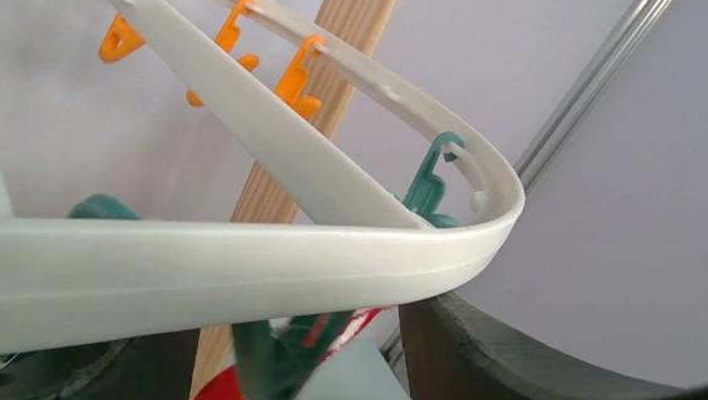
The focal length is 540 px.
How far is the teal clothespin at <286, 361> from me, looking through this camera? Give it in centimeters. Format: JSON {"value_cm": 13.6}
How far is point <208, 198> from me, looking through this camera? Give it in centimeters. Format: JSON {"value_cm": 59.8}
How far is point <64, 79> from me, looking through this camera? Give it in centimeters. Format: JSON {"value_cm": 44.8}
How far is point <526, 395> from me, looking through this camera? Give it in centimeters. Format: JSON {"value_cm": 6.6}
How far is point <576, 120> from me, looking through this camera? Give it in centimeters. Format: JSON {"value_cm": 79.7}
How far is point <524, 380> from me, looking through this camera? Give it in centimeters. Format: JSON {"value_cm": 7.4}
